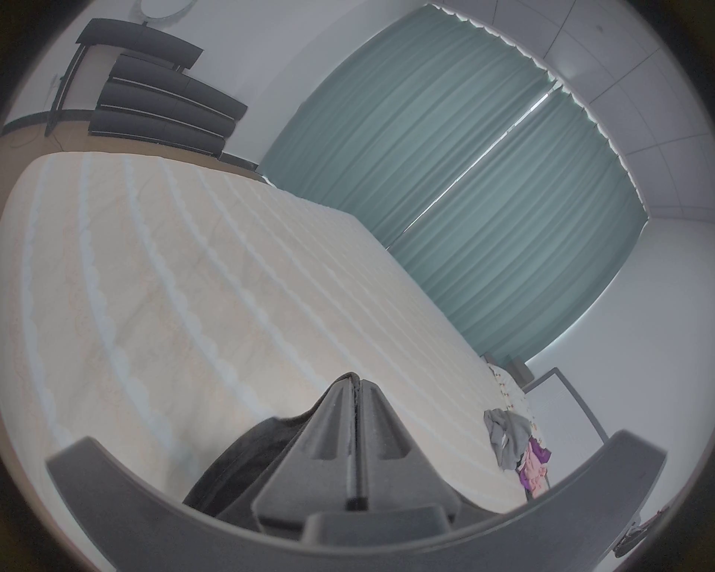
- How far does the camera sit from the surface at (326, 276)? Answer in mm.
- ~425 mm.
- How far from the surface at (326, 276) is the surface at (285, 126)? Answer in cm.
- ~222.0 cm.
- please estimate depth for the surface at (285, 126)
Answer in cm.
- ~164.9 cm.
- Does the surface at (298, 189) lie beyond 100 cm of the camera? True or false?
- True.
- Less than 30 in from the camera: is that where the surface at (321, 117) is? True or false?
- False.
